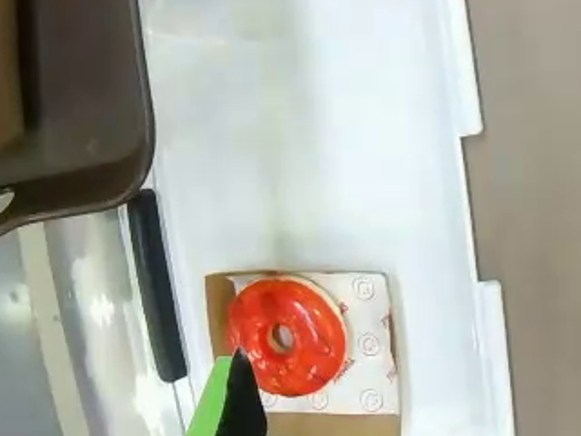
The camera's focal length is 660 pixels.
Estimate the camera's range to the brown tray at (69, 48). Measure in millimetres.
284
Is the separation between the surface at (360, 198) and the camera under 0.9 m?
Yes
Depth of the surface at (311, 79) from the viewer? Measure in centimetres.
46.3
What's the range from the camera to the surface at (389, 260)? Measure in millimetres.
462
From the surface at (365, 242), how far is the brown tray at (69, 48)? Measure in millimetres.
258
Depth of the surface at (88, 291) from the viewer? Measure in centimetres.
56.8
